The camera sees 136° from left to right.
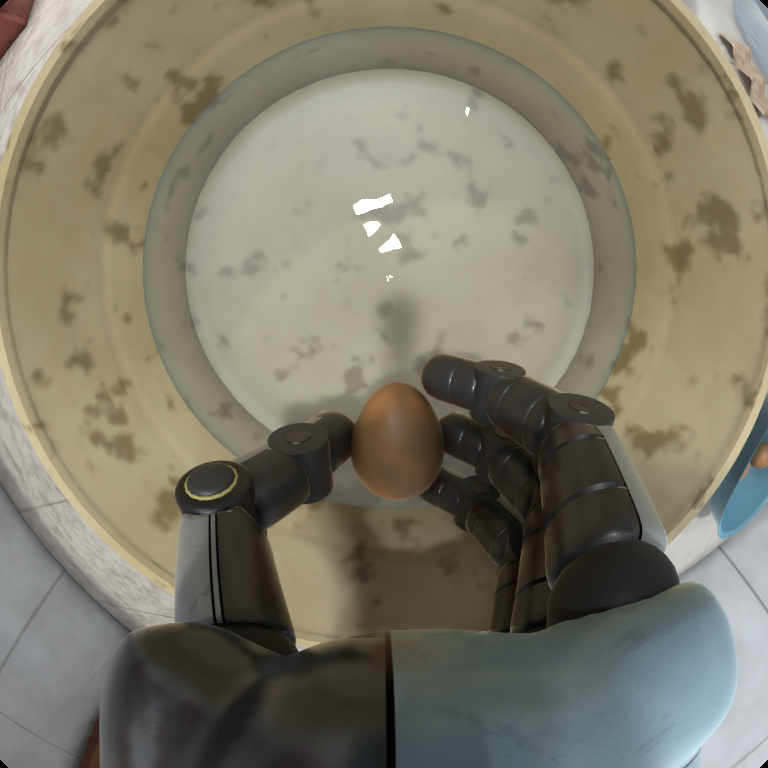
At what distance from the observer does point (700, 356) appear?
0.112m

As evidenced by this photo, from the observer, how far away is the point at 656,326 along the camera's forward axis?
0.138 m

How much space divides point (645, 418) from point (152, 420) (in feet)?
0.939

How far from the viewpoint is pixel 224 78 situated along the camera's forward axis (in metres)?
0.103

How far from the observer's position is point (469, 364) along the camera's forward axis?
129 mm

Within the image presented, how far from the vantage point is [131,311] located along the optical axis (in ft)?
0.477

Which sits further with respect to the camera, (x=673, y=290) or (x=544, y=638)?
(x=673, y=290)

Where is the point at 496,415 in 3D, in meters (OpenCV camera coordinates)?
(0.041, 0.011, 0.112)

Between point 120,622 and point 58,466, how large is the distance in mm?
911

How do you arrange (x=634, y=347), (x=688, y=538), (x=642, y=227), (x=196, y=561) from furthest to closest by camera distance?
(x=688, y=538), (x=634, y=347), (x=642, y=227), (x=196, y=561)

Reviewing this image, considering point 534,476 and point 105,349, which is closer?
point 534,476

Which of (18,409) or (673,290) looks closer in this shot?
(18,409)

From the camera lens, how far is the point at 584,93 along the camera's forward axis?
9.8cm

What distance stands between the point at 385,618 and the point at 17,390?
0.220 meters

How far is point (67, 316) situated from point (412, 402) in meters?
0.179

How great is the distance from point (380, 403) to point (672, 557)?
638 millimetres

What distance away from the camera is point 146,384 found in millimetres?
155

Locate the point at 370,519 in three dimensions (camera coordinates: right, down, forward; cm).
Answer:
(-0.9, 8.9, 19.9)

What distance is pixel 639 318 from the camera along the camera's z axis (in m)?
0.150

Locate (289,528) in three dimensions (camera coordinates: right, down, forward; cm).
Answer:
(-5.8, 8.9, 18.1)

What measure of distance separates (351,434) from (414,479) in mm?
35

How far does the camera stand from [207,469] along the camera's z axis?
3.75 inches

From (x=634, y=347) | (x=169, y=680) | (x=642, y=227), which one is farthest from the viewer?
(x=634, y=347)
